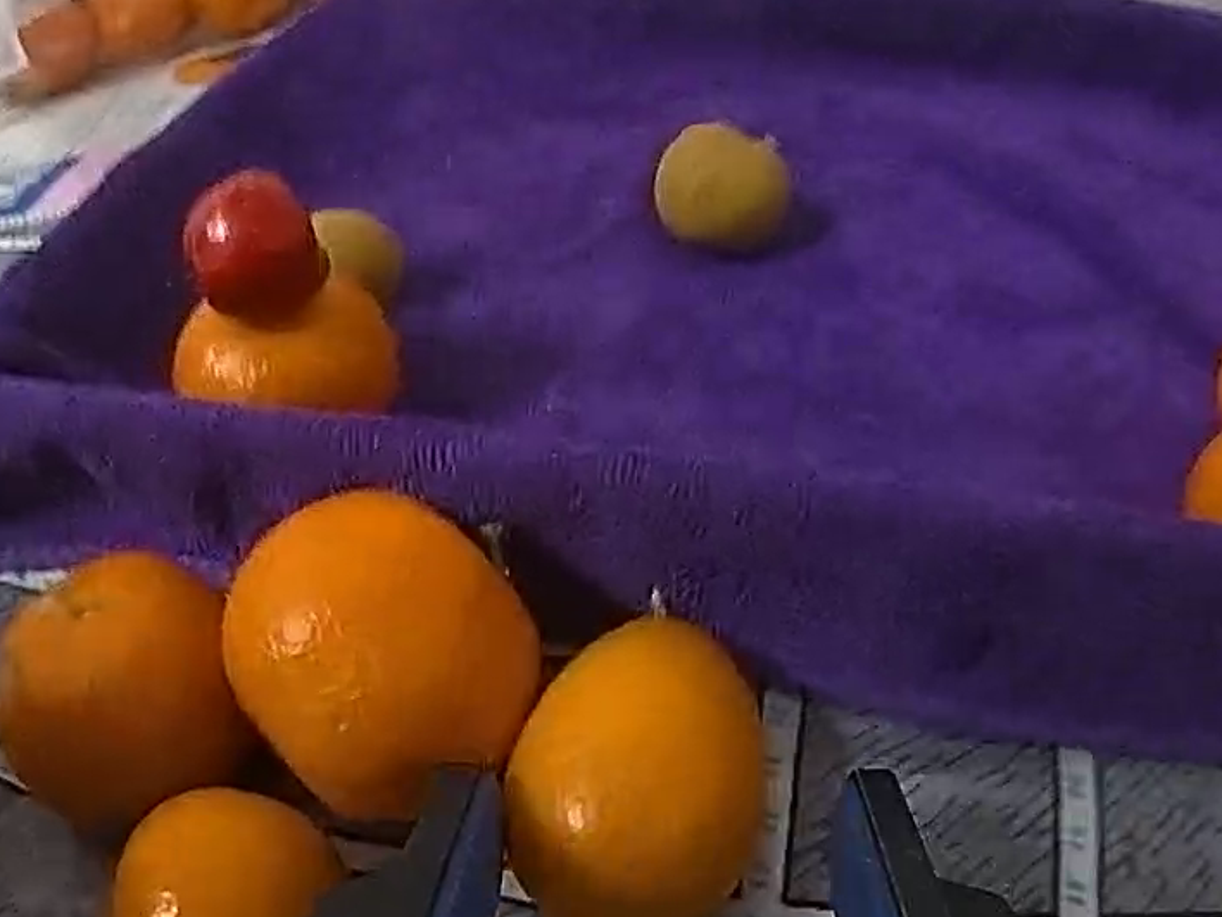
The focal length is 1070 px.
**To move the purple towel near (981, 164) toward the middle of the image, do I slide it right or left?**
left

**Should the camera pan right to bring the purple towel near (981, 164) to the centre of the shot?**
yes

